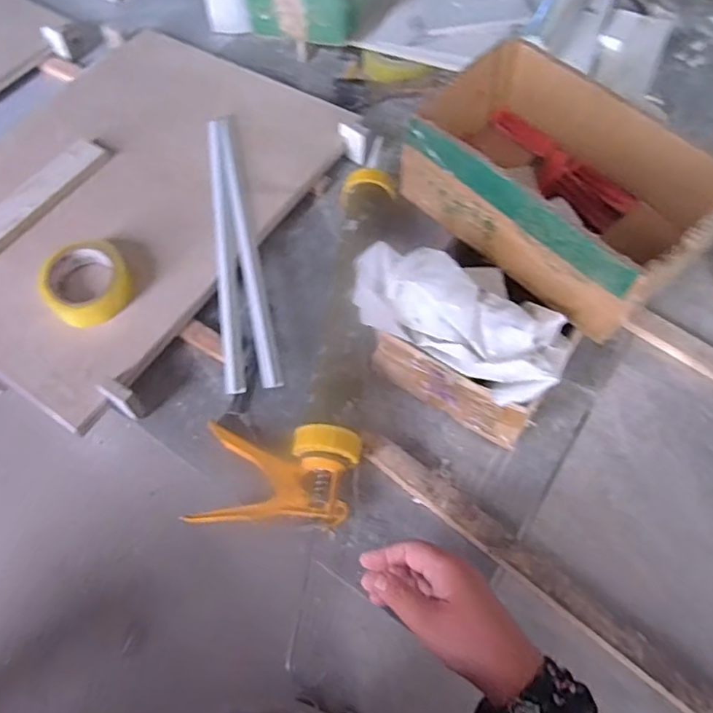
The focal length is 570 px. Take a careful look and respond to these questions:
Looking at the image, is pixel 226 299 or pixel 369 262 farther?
pixel 226 299

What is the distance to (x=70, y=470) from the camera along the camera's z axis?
57.17 inches

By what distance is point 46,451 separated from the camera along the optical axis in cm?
147.1

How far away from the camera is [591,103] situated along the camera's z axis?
0.576m

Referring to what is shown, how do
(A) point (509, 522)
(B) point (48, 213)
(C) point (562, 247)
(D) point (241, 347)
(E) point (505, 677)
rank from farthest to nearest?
1. (B) point (48, 213)
2. (D) point (241, 347)
3. (A) point (509, 522)
4. (C) point (562, 247)
5. (E) point (505, 677)

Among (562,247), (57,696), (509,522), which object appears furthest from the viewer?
(57,696)

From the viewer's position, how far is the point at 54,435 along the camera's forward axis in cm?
148.0

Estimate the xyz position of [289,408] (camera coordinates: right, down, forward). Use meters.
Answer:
(-0.076, 0.059, 0.638)

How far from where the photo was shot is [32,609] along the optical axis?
130.5 cm

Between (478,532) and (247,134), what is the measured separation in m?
0.584

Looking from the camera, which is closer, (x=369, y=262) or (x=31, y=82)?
(x=369, y=262)

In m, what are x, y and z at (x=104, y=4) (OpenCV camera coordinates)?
(-0.447, -0.622, 0.988)

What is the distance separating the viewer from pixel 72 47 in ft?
2.977

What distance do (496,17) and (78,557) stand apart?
141.3 centimetres

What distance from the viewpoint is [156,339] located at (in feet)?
2.082

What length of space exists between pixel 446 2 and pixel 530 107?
0.355 metres

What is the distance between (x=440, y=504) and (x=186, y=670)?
1.002 meters

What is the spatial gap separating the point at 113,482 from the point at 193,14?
1082mm

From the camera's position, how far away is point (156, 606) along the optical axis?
129.7 centimetres

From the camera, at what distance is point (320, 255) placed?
0.744 m

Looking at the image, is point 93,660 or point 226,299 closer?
point 226,299

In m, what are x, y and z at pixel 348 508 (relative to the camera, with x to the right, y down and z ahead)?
(-0.009, 0.148, 0.556)

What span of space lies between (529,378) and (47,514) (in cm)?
135.4
